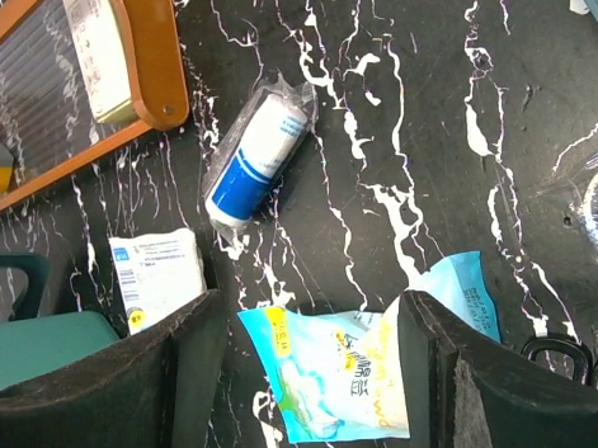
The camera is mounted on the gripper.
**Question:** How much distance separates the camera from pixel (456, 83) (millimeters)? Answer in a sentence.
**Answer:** Pixel (456, 83) is at a depth of 247 millimeters.

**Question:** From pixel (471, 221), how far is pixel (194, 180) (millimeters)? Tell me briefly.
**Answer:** Straight-line distance, pixel (471, 221) to pixel (194, 180): 211 millimeters.

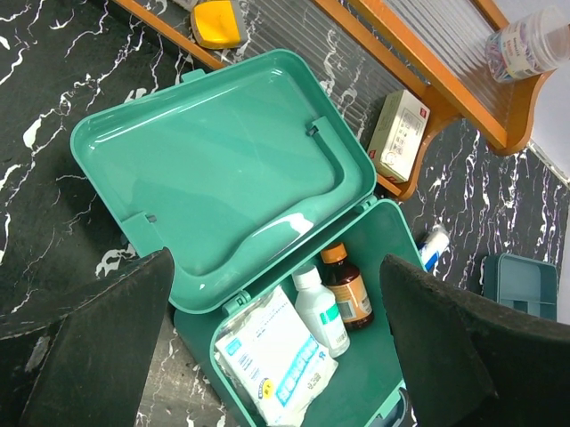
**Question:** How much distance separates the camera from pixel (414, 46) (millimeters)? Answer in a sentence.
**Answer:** Pixel (414, 46) is at a depth of 299 millimeters.

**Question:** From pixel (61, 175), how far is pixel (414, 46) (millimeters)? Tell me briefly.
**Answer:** Straight-line distance, pixel (61, 175) to pixel (414, 46): 324 millimeters.

